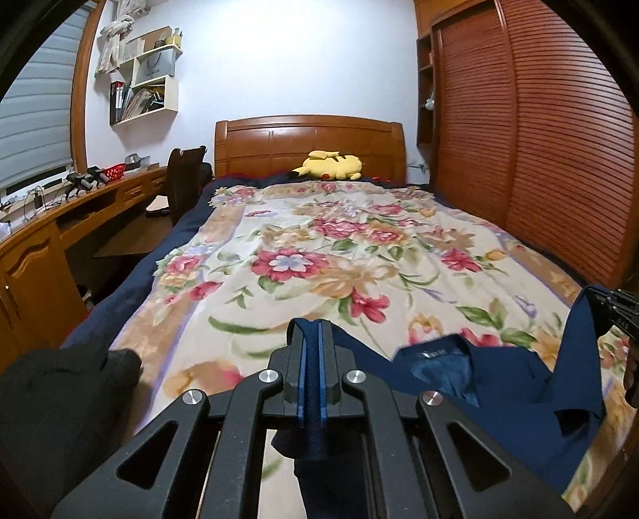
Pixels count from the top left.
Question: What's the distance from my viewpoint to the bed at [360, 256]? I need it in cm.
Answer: 69.2

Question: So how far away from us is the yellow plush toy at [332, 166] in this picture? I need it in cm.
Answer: 148.3

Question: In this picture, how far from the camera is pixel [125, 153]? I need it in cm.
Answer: 142.2

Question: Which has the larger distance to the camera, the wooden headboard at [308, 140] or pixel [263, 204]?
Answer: wooden headboard at [308, 140]

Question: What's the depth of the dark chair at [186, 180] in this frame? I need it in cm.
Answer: 108.3

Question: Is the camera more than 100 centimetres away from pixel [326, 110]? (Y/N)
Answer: Y.

